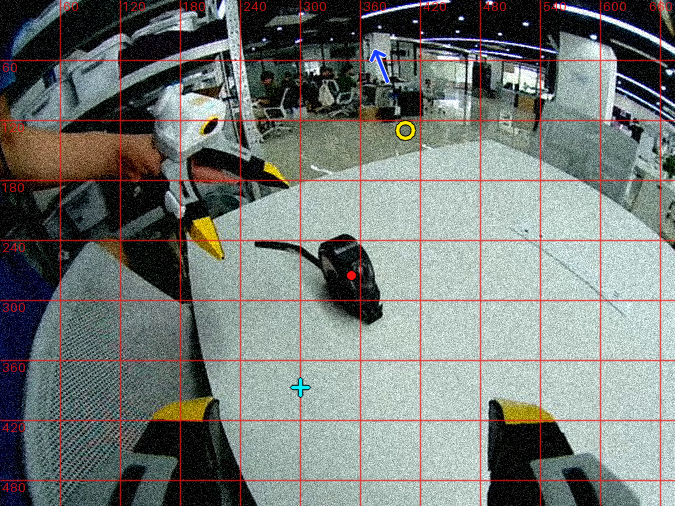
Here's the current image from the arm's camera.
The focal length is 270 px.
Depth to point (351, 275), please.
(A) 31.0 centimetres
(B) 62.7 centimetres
A

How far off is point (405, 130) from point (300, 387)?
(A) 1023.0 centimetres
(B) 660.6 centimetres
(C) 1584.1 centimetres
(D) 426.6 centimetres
D

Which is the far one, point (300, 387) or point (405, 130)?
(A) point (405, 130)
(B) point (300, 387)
A

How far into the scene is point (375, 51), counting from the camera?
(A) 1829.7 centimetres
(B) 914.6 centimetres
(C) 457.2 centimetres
C

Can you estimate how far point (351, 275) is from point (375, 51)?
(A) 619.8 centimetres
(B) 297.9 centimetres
A

